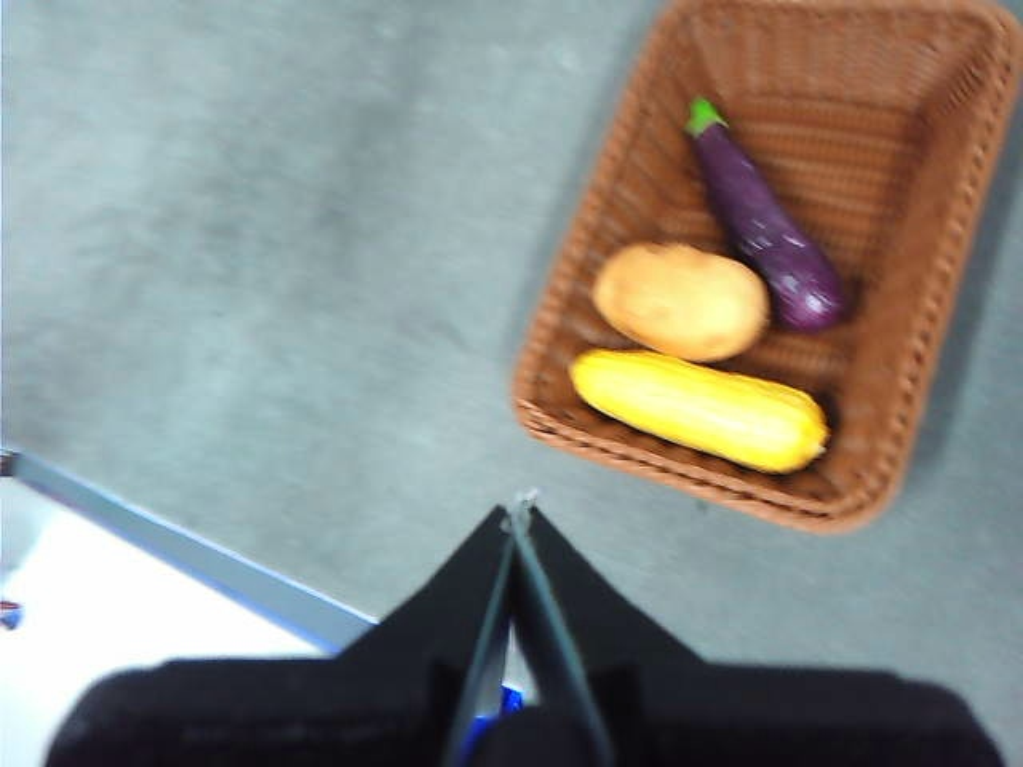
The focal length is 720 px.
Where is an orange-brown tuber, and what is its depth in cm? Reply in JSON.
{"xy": [680, 301], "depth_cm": 36.6}
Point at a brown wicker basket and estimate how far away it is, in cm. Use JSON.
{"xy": [800, 96], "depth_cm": 44.4}
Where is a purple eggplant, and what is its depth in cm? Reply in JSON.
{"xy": [764, 232], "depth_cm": 38.1}
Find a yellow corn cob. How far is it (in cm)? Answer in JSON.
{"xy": [699, 411], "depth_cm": 36.4}
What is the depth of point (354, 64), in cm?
58.5
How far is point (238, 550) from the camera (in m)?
0.487
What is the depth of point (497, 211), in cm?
50.2
